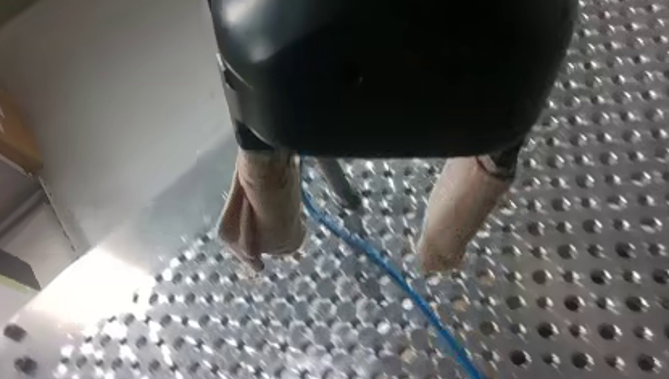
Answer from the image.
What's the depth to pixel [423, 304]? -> Roughly 10.6 in from the viewpoint.
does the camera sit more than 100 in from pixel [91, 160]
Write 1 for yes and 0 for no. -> 0
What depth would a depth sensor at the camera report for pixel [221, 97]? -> Close to 56.8 in.
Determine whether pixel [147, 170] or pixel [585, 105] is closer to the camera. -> Pixel [585, 105] is closer to the camera.
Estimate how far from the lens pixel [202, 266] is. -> Looks like 12.9 in.
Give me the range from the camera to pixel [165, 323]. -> It's roughly 12.4 in from the lens.
